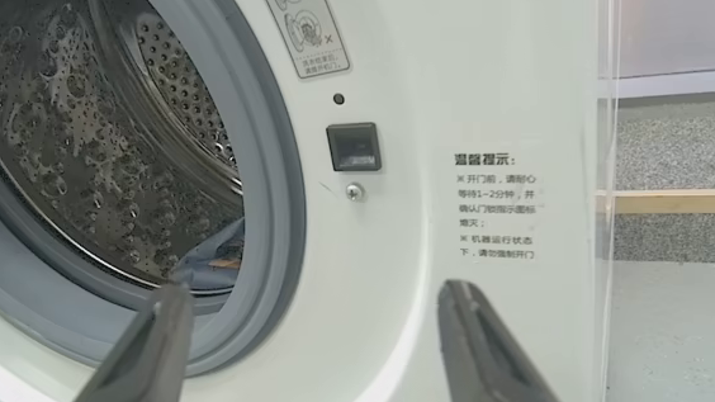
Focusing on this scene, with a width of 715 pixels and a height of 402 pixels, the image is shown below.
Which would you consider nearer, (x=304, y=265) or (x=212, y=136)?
(x=304, y=265)

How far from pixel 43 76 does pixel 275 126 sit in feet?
1.511

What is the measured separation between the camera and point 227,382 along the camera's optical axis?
40.0 centimetres

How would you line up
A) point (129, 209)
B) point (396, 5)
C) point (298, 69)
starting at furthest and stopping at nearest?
point (129, 209)
point (298, 69)
point (396, 5)

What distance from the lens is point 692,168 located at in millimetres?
921

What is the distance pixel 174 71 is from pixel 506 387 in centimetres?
66.3

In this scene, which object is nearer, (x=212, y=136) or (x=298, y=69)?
(x=298, y=69)

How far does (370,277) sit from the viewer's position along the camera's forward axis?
31.1 cm

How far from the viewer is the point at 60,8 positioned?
0.643 metres

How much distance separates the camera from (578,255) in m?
0.248

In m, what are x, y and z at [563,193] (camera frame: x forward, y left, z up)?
(0.236, -0.075, 0.003)

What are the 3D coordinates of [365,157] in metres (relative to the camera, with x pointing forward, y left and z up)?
(0.277, -0.003, 0.019)

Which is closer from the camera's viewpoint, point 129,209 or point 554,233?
point 554,233

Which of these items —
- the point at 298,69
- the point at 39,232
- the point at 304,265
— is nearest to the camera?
the point at 298,69

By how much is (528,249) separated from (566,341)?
0.047 metres

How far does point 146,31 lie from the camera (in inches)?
26.17

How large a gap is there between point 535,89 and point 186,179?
55.3cm

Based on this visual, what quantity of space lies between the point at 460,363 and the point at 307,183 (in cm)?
21.2

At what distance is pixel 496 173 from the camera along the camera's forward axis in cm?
24.0

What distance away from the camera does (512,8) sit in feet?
0.690

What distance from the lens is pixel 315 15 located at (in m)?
0.252

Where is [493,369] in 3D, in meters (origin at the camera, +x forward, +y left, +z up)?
(0.086, -0.018, -0.023)

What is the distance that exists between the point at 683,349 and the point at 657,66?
1.878 ft
